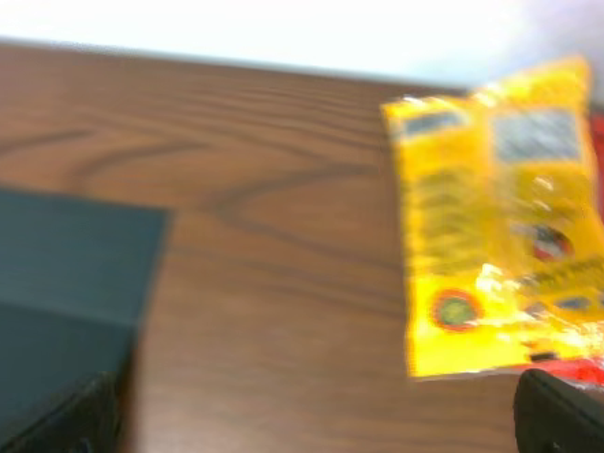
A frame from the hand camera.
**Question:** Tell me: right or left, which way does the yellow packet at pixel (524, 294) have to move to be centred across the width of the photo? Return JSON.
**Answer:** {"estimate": "left"}

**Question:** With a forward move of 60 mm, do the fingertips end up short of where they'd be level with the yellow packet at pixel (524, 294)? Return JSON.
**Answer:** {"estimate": true}

